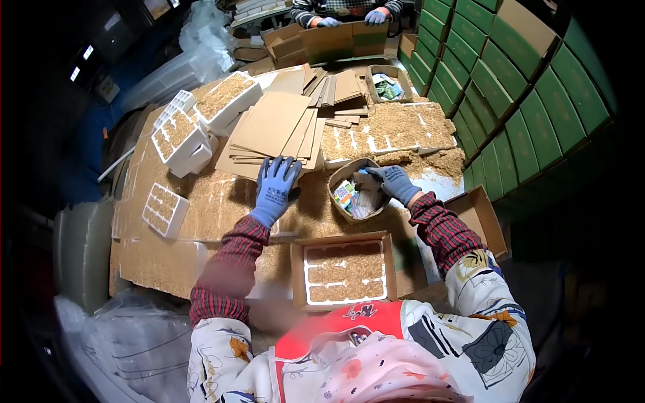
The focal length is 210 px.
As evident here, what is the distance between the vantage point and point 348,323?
285 mm

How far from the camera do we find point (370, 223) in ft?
2.262

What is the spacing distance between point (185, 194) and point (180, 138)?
0.288 metres

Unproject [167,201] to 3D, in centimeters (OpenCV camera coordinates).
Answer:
(-63.4, -0.2, 69.5)

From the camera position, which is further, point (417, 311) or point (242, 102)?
point (242, 102)

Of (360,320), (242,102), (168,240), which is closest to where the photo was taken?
(360,320)

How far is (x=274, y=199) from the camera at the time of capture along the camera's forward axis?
473mm

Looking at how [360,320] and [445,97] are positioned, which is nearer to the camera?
[360,320]

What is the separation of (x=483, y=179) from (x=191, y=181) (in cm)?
113.7

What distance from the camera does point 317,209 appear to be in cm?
74.2

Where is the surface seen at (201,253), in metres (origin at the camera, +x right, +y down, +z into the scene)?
(-0.456, 0.204, 0.693)

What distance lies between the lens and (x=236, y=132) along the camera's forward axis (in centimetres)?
61.5

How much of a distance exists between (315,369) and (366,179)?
1.731 ft

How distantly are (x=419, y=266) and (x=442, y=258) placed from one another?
0.941ft

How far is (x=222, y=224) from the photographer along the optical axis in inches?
27.82

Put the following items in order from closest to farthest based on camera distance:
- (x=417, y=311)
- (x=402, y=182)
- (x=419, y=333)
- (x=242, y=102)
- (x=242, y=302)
(x=419, y=333)
(x=417, y=311)
(x=242, y=302)
(x=402, y=182)
(x=242, y=102)

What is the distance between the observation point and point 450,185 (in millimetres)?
698

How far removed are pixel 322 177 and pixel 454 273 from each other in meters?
0.562

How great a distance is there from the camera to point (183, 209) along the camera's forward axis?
0.751 metres

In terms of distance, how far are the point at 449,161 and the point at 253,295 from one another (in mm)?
922

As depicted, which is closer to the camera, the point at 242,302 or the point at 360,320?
the point at 360,320

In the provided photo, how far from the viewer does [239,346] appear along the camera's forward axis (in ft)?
0.790

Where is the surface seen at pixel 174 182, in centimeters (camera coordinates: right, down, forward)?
(-68.0, -9.3, 80.5)
